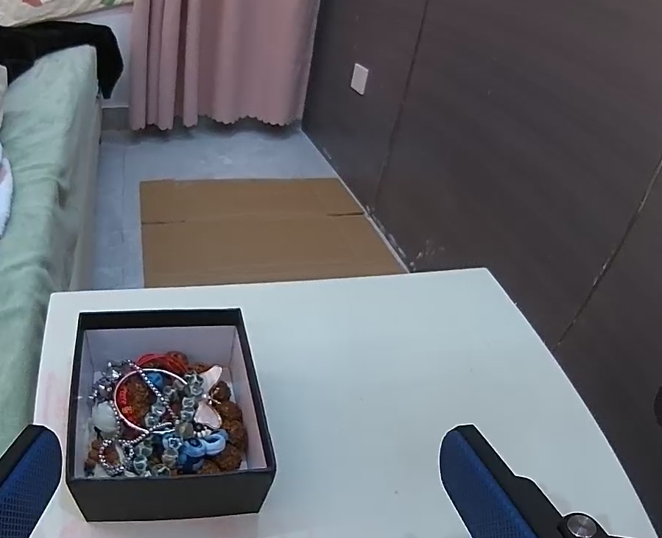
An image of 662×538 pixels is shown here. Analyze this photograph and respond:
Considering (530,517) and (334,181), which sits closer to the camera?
(530,517)

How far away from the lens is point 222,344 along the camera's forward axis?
29.5 centimetres

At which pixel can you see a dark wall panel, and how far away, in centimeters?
(576, 79), 67.8 centimeters

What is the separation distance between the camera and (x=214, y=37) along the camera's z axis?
1.445 metres

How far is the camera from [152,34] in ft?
4.329

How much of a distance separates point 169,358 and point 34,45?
105.9cm

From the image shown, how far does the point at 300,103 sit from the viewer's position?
1.753 meters

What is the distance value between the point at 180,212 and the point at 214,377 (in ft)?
3.464

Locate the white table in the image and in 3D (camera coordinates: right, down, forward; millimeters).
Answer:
[392, 374], at (50, 82, 349)

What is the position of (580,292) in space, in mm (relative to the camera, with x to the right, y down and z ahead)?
(451, 34, 724)

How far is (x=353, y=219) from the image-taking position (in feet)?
4.532

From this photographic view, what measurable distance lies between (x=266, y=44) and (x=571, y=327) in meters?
1.376

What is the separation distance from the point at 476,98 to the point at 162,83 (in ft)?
3.548

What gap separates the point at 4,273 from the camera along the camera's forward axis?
1.111 ft

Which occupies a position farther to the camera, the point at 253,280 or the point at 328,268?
the point at 328,268

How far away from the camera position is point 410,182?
1.207 m

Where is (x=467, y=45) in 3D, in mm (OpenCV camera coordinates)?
(333, -512, 928)

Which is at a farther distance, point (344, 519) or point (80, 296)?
point (80, 296)

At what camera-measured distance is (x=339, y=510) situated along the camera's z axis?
250 mm

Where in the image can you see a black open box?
(171, 495)
